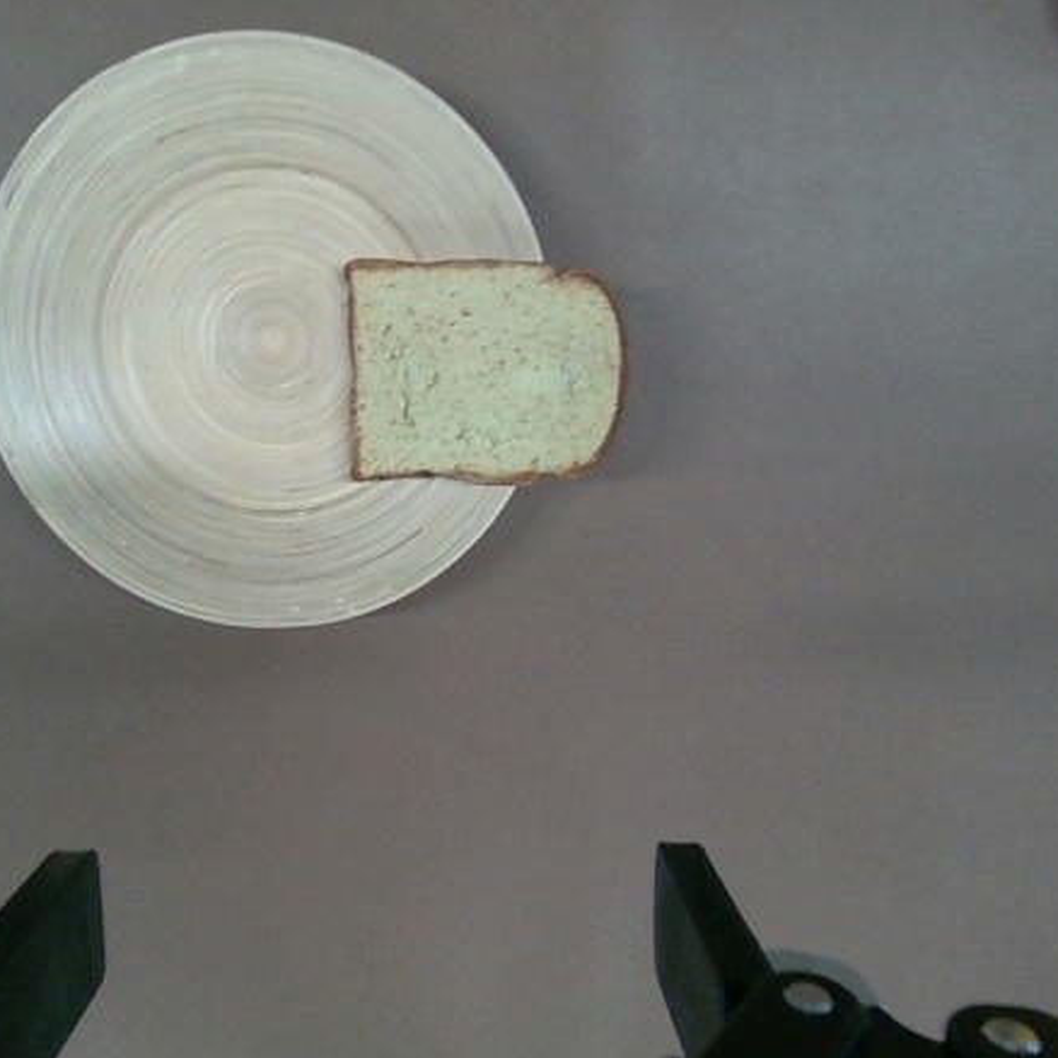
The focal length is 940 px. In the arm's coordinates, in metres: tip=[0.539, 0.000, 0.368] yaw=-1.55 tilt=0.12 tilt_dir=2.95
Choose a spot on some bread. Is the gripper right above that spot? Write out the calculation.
Bread: at (479, 373)
Where the gripper would land: (439, 492)
Error right in the image ≈ 0.021 m
Error up in the image ≈ 0.065 m
Image right, in the arm's axes = (cos(yaw), sin(yaw)) = (cos(-1.55), sin(-1.55)) = (0.021, -1.000)
Image up, in the arm's axes = (-sin(yaw), cos(yaw)) = (1.000, 0.021)
Move = error right × image right + error up × image up = 0.021 × (0.021, -1.000) + 0.065 × (1.000, 0.021) = (0.065, -0.020) m
Target = tip + move = (0.539, 0.000) + (0.065, -0.020) = (0.604, -0.020) m
Distance to move = √(0.065² + (-0.020)²) = 0.068 m
Lined up (within 0.02 m)? 0.068 ≥ 0.02, so no
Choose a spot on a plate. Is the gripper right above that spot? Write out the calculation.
Plate: at (170, 332)
Where the gripper would land: (439, 492)
Error right in the image ≈ -0.146 m
Error up in the image ≈ 0.087 m
Image right, in the arm's axes = (cos(yaw), sin(yaw)) = (cos(-1.55), sin(-1.55)) = (0.021, -1.000)
Image up, in the arm's axes = (-sin(yaw), cos(yaw)) = (1.000, 0.021)
Move = error right × image right + error up × image up = -0.146 × (0.021, -1.000) + 0.087 × (1.000, 0.021) = (0.084, 0.148) m
Target = tip + move = (0.539, 0.000) + (0.084, 0.148) = (0.623, 0.148) m
Distance to move = √(0.084² + 0.148²) = 0.170 m
Lined up (within 0.02 m)? 0.170 ≥ 0.02, so no
